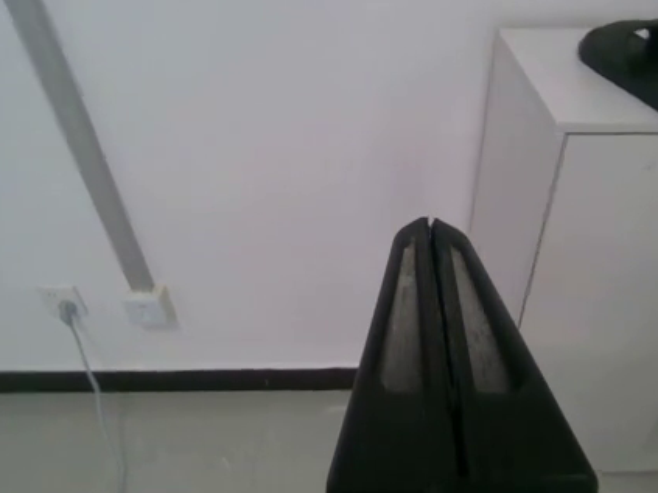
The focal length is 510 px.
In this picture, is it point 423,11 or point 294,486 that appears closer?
point 423,11

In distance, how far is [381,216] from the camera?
24.45 inches

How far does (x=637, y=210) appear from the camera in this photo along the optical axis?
0.341 metres

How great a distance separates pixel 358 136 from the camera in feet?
1.838

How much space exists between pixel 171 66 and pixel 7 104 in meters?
0.183

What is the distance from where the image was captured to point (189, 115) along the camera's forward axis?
1.830ft

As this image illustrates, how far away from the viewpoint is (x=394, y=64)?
51.1cm

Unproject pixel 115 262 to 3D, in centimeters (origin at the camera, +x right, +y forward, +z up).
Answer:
(-27.3, 68.9, -2.0)

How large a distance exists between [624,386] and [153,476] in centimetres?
65.8

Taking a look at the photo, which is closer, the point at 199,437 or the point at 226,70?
the point at 226,70

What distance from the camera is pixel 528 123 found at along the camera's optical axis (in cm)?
37.7

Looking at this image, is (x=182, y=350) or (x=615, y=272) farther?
(x=182, y=350)

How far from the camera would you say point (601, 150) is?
311 millimetres

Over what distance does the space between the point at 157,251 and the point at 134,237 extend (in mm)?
32

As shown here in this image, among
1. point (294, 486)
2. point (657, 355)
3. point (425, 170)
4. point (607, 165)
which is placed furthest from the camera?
point (294, 486)

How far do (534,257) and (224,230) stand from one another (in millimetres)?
398

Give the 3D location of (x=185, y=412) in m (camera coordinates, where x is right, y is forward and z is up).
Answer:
(-0.225, 0.828, -0.265)

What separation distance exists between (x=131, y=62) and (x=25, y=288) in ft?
1.243

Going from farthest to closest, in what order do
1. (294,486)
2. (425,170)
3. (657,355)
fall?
(294,486), (425,170), (657,355)

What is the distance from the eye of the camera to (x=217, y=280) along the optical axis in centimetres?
70.2

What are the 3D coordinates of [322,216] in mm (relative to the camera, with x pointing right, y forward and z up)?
(-6, 627, 36)

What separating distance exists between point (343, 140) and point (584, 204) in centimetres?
29.2

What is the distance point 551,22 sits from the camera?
476 millimetres
